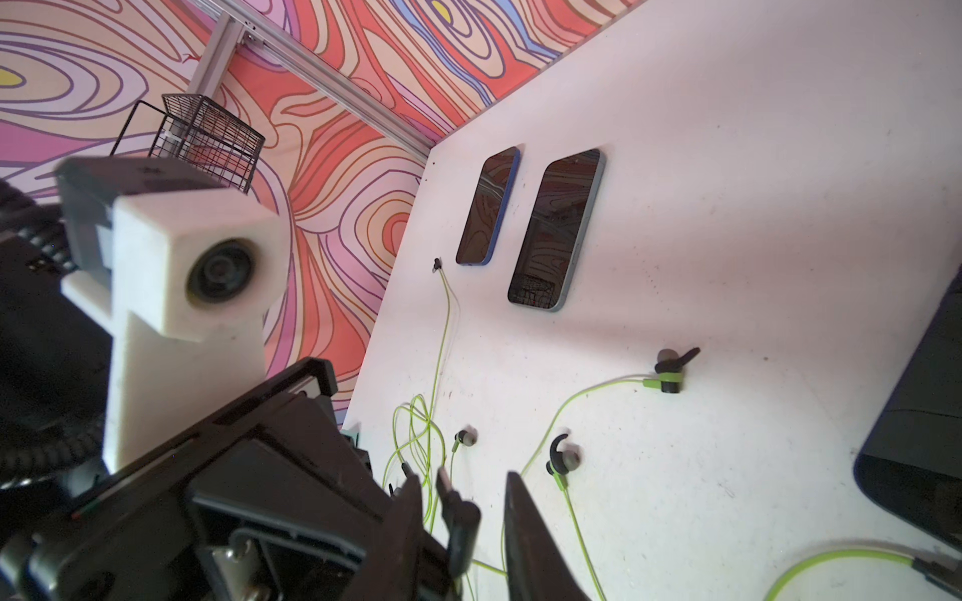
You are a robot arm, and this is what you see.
How far away from the fingertips is the smaller blue-edged phone @ (489, 205), in centimeters? Roughly is fine. 39 cm
Straight-line distance, gripper fingertips to the loose plug @ (438, 266), in centimeters? Roughly is fine. 43 cm
Identify whether the larger phone @ (557, 229) is left or right of the gripper in the image. right
Would the gripper still be short of the larger phone @ (557, 229) after advancing 50 cm in the direction it points? Answer yes or no. no
What's the camera depth reading for the small dark plug @ (458, 513), in centimeters? Roughly is fine. 9 cm
